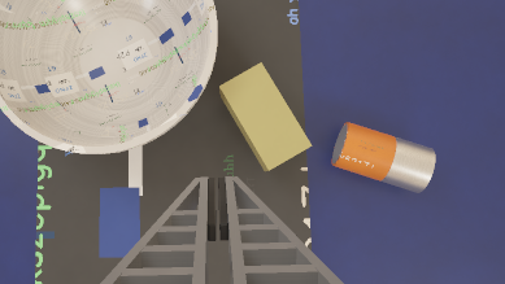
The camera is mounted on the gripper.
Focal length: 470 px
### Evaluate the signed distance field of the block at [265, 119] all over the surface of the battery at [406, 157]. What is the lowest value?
roughly 0.9 in

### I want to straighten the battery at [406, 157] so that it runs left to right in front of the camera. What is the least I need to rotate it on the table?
roughly 18°

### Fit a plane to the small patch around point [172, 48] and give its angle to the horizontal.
roughly 35°

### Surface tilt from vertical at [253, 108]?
roughly 90°

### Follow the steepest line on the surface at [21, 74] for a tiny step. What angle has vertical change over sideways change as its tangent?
roughly 60°

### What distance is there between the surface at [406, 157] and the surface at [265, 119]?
roughly 3.9 in

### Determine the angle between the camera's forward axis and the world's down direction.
roughly 5°

